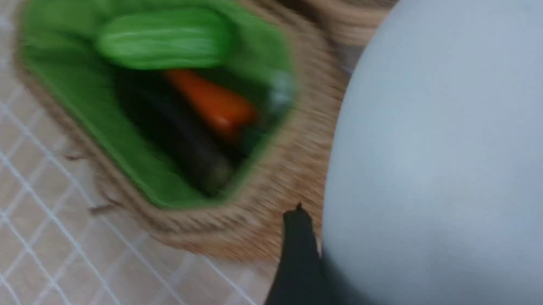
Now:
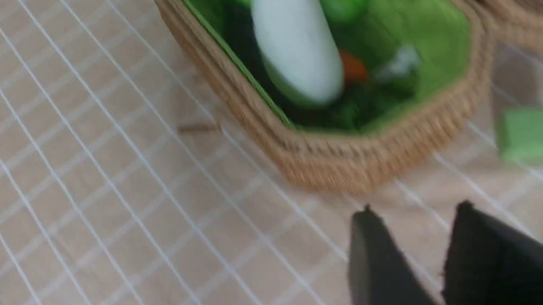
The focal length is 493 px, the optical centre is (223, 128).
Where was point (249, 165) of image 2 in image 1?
hidden
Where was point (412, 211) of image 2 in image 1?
hidden
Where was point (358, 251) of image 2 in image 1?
on the gripper
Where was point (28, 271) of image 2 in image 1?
out of view
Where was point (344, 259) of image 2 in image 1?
on the gripper
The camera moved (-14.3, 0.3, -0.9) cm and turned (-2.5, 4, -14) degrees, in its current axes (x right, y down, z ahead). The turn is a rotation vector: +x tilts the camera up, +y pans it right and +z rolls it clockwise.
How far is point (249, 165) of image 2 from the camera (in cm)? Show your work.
Match in image 1: hidden, so can't triangulate
Estimated depth: about 46.0 cm
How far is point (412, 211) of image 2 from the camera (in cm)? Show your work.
Match in image 1: hidden, so can't triangulate
Estimated depth: about 40.7 cm
